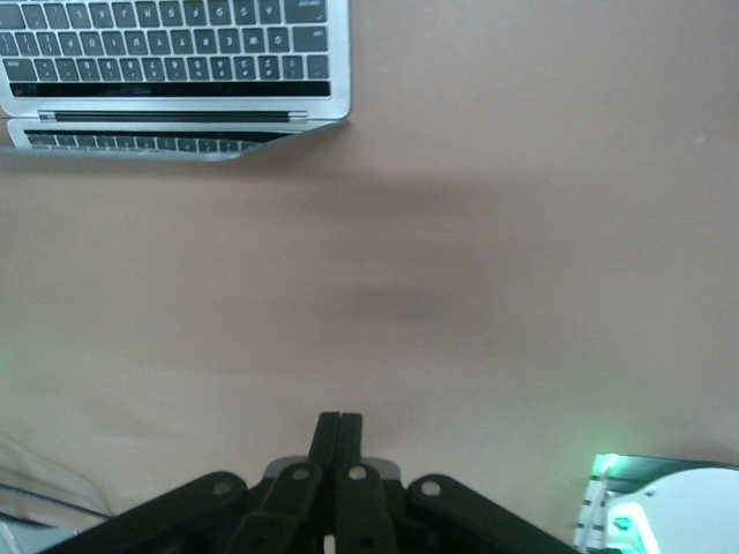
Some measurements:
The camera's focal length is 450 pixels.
what is distance of the point at (667, 289) to the camera
Options: 14.5 inches | 9.0 inches
14.5 inches
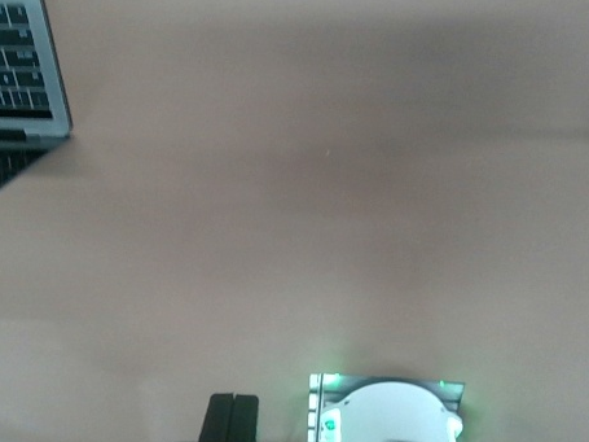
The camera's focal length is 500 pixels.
what is distance of the point at (97, 258) to the camera
Options: 37.5 inches | 13.5 inches | 62.3 inches | 22.5 inches
22.5 inches
